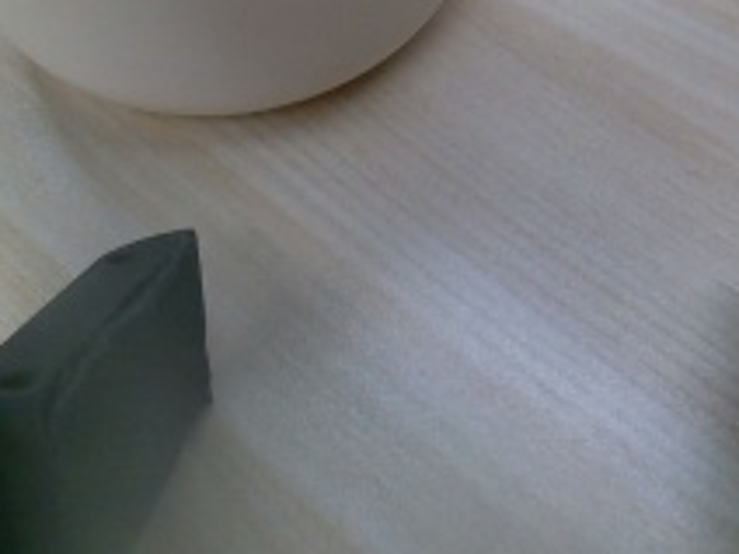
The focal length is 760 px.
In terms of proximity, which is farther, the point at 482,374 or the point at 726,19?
the point at 726,19

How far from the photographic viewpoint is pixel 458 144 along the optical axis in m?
0.12

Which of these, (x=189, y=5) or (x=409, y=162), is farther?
(x=409, y=162)

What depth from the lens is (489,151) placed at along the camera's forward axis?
118 mm

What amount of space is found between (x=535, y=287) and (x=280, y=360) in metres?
0.04

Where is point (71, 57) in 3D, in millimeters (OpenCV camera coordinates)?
(-44, -32, 113)

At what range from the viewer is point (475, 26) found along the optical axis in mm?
128

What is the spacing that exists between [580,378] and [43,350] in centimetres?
6.8

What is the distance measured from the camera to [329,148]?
12.1 cm

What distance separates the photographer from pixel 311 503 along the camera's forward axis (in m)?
0.10

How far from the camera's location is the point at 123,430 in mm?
76

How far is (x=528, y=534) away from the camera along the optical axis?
0.317 ft

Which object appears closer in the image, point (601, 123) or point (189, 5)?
point (189, 5)

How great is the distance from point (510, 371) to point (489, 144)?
0.04m

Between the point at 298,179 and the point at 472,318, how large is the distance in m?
0.04

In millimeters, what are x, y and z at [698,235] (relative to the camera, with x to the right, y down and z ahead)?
(50, -6, 110)

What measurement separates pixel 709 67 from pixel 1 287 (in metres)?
0.12

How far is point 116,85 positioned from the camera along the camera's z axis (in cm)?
11.5

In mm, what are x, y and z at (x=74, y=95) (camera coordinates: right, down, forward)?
(-49, -31, 129)

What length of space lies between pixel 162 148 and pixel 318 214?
29 mm

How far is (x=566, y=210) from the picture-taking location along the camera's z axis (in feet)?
0.37
